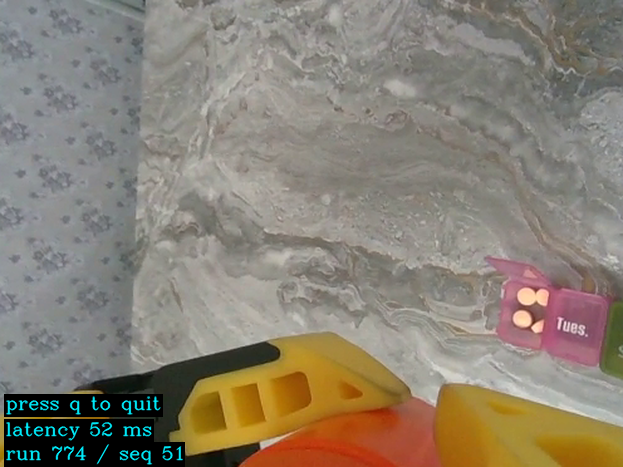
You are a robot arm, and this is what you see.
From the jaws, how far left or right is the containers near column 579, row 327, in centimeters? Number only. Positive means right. 17.5
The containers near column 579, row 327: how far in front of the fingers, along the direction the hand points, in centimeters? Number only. 15.3
